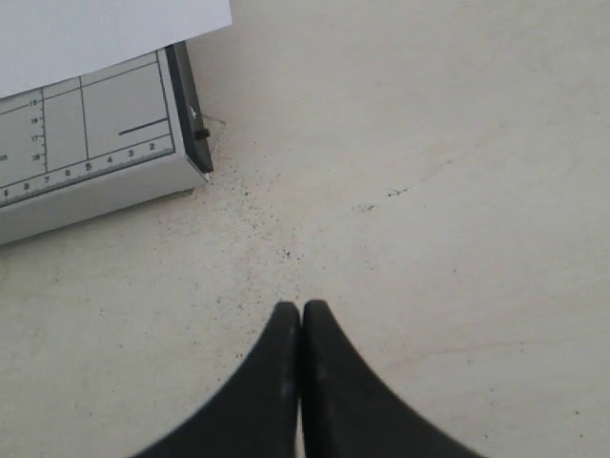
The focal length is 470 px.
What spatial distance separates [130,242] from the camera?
236mm

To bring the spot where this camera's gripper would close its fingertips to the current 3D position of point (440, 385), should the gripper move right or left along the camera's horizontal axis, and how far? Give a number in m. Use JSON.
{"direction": "right", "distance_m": 0.056}

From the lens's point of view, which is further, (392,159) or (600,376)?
(392,159)

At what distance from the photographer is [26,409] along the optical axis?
8.55 inches

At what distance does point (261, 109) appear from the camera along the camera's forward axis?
248 millimetres

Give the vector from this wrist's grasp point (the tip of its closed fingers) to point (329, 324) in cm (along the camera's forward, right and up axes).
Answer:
(-1.9, 0.6, 0.7)

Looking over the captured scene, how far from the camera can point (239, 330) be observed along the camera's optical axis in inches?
8.34

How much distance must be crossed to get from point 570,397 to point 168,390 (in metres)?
0.16

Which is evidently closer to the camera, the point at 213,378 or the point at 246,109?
the point at 213,378

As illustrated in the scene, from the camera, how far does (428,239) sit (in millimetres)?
210

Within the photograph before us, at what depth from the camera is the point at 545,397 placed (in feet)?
0.60

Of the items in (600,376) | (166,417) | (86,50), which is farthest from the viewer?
(86,50)

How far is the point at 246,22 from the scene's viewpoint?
0.27 metres

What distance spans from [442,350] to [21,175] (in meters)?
0.20

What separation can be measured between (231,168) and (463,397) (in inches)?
5.82

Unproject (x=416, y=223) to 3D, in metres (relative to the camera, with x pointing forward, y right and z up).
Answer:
(0.214, 0.051, -0.007)

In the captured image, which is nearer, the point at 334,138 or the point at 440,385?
the point at 440,385

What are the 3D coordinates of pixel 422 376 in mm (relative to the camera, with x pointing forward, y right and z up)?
(193, 49, -68)

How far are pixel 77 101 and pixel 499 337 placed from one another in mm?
215

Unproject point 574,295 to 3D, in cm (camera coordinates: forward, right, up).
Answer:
(19.3, 11.0, -3.5)

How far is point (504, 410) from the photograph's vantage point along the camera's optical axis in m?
0.18

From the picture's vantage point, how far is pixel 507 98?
0.739ft

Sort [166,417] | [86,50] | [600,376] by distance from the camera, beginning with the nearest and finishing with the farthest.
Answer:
[600,376]
[166,417]
[86,50]

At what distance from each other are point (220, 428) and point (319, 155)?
0.18m

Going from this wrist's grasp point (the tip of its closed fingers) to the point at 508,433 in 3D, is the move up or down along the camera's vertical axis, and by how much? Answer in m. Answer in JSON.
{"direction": "down", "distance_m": 0.054}

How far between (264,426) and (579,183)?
19.3 cm

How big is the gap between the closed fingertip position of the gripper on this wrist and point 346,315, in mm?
89
